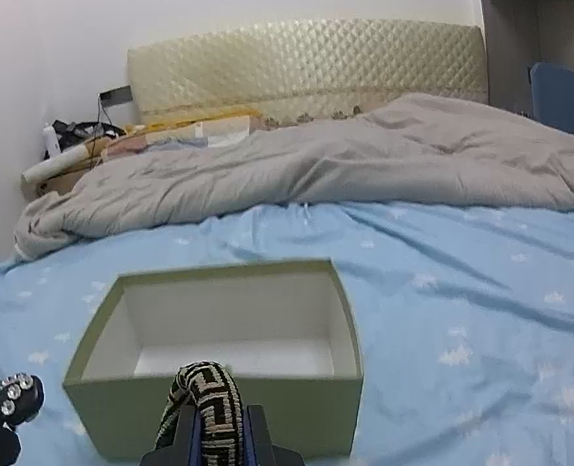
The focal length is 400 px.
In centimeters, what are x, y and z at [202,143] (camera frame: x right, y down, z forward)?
(-32.1, -36.1, 154.2)

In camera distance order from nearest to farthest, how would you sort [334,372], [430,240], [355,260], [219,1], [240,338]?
[334,372]
[240,338]
[355,260]
[430,240]
[219,1]

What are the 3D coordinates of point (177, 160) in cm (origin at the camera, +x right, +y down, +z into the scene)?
(-33.8, -23.8, 123.4)

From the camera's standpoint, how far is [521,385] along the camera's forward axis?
36.6 cm

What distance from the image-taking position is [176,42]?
172.5cm

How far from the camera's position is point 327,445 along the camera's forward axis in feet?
0.986

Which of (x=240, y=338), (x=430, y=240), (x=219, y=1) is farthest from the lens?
(x=219, y=1)

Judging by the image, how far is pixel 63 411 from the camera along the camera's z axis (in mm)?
369

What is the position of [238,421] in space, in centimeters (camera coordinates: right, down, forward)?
(-1.3, 5.3, 10.4)

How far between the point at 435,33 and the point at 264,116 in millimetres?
976

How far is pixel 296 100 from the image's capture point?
1840 mm

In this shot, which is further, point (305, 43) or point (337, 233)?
point (305, 43)

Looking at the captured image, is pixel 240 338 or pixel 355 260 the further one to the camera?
pixel 355 260

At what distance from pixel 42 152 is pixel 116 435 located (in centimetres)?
178.4

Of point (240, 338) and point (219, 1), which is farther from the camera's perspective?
point (219, 1)

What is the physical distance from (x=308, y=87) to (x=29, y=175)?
4.296ft

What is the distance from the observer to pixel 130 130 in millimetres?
1767

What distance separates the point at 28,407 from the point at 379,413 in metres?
0.316

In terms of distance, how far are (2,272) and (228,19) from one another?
1.578 metres

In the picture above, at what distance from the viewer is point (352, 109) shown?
185.4 cm

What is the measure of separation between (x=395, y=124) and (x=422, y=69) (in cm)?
69.3

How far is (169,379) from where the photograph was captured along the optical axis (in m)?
0.272

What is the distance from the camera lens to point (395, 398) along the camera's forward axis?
372 mm
